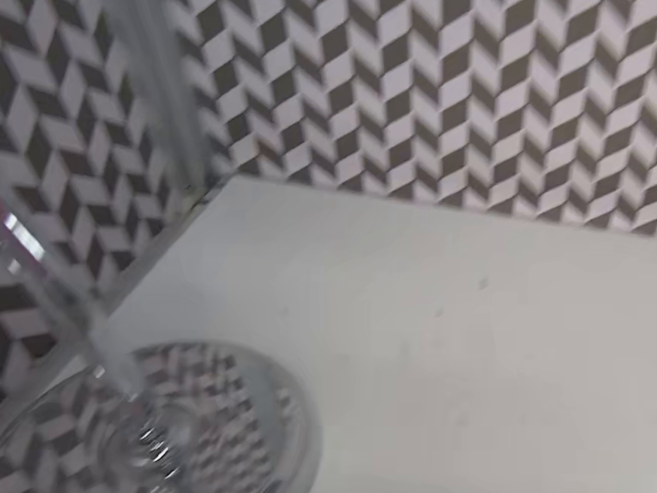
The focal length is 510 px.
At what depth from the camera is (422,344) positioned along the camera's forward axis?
1.184ft

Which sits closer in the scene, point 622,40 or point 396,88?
point 622,40

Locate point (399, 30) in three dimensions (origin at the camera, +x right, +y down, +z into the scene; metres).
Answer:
(0.064, -0.163, 0.457)

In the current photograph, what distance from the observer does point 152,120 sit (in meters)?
0.543

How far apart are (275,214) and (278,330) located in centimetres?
14.5

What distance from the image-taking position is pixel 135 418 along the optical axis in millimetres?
310

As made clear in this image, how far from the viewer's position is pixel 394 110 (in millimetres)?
490

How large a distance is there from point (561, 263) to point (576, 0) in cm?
19.4

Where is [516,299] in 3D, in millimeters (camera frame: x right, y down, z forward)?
(150, 39, 392)

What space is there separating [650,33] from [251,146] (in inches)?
14.60

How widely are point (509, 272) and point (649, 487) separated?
0.691 feet

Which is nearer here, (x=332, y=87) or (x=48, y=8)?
(x=48, y=8)

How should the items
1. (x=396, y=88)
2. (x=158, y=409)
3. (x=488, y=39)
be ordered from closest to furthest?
(x=158, y=409) → (x=488, y=39) → (x=396, y=88)

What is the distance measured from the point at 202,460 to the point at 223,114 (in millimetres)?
336

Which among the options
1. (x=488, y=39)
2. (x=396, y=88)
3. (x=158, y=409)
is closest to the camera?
(x=158, y=409)

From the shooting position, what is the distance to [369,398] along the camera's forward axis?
32.8 cm

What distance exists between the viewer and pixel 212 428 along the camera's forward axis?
304 millimetres

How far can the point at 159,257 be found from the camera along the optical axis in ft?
1.521

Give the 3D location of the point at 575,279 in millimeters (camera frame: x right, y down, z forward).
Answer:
(211, 23, 407)

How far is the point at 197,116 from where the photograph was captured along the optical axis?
553 mm

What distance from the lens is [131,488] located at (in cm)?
28.4

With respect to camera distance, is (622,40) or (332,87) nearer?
(622,40)

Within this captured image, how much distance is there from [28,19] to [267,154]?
182 millimetres
